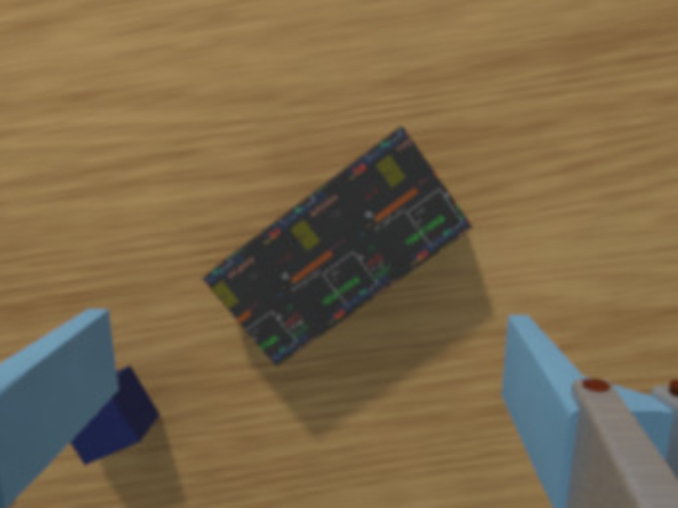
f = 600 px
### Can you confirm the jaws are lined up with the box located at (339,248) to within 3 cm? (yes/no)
Yes.

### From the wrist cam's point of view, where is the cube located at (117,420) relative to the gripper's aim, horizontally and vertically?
13.5 cm left / 11.6 cm down.

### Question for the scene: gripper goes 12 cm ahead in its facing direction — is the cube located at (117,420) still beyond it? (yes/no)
Yes.

